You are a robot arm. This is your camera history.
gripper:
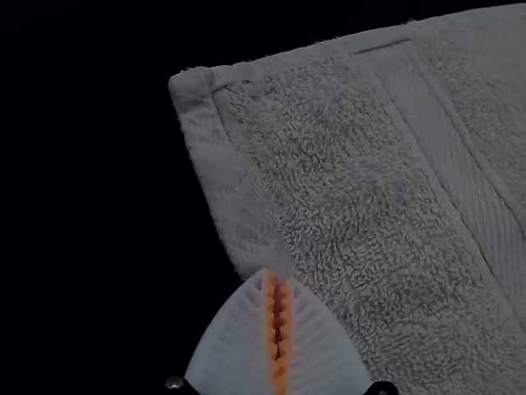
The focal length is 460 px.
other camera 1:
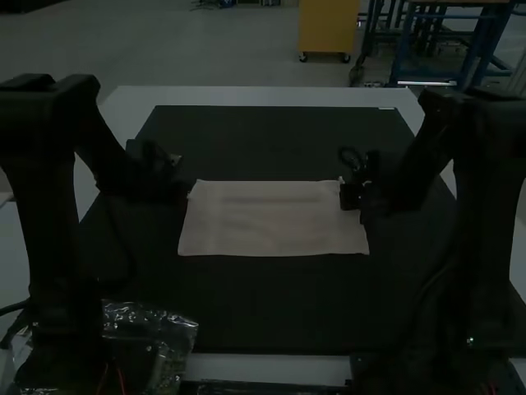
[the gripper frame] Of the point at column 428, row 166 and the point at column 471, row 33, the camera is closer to the point at column 428, row 166.
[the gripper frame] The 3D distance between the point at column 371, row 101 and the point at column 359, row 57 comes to 0.8 in.
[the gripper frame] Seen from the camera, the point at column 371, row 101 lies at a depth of 5.8 in.
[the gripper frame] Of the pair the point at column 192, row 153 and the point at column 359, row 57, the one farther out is the point at column 359, row 57.
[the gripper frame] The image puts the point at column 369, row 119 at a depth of 5.6 in.
